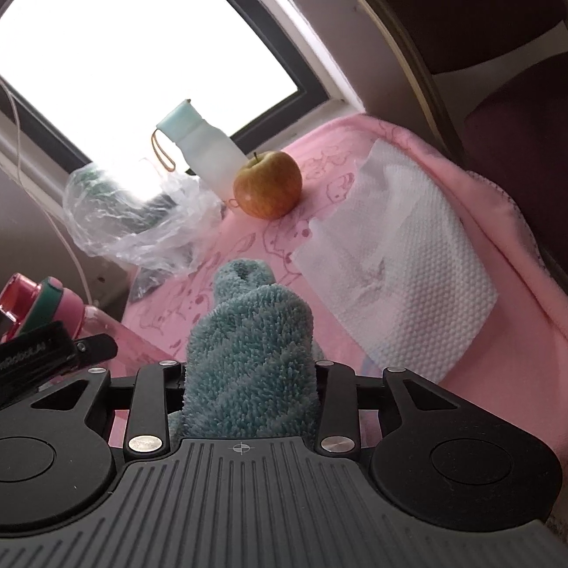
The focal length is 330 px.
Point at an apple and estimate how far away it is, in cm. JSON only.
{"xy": [268, 184], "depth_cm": 33.8}
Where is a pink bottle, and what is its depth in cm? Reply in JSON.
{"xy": [30, 304], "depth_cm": 18.8}
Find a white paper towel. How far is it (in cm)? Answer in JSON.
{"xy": [394, 265], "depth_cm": 20.9}
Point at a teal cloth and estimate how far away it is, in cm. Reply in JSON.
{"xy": [251, 369], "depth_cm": 7.9}
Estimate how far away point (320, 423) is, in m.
0.065
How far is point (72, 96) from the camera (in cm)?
49.7
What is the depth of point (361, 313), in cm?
21.9
